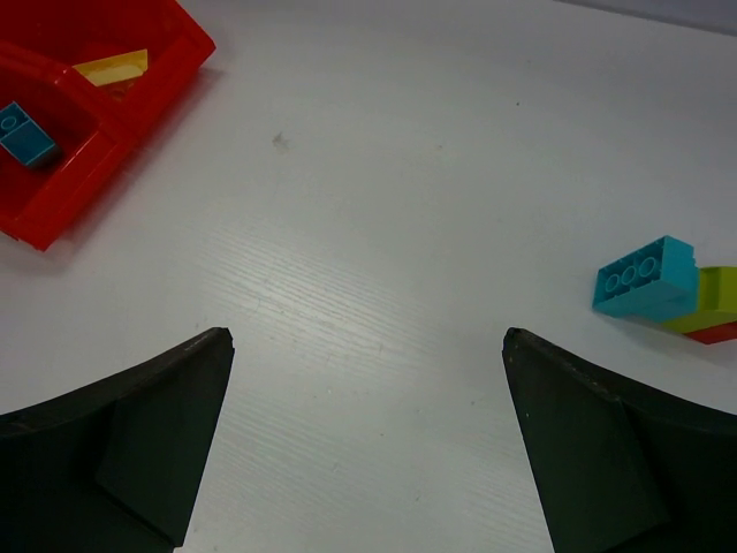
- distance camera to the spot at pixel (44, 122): 0.411 meters
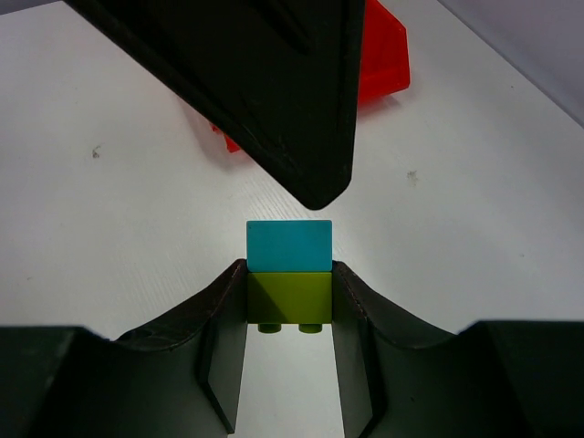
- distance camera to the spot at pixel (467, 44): 0.527 meters
